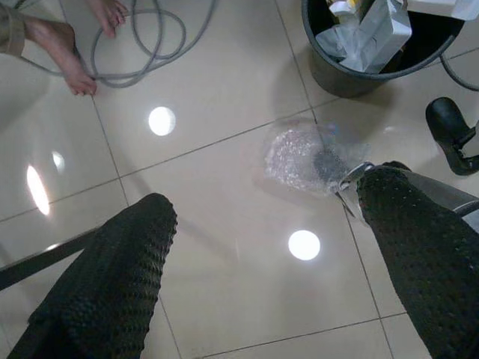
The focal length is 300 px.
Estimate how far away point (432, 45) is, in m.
0.492
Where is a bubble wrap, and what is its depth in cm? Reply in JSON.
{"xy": [308, 157], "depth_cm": 73.3}
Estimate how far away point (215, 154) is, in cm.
77.1
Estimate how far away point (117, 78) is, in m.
0.798
